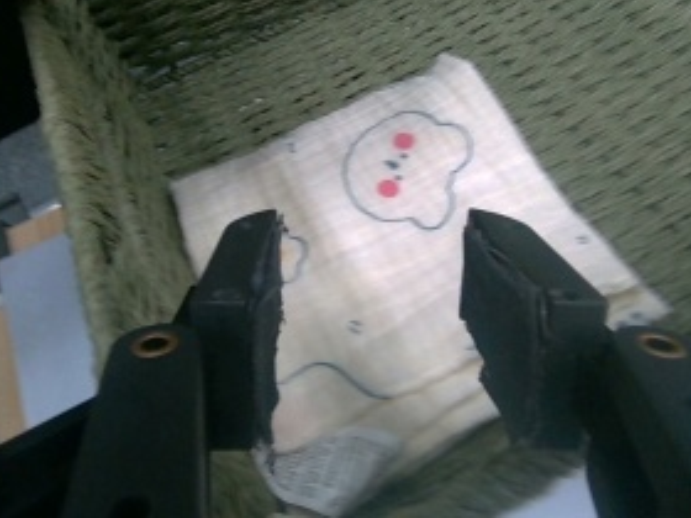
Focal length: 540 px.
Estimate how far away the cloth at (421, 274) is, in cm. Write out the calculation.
Actual span ≈ 14.1 cm
Edges: (345, 110), (489, 418)
Apparent span = √((489 − 345)² + (418 − 110)²) = 340 px
Depth = focal length × actual span / apparent span = 540 × 14.1 / 340 = 22.4 cm
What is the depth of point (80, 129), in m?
0.140
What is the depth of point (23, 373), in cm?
23.9
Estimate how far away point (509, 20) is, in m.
0.290
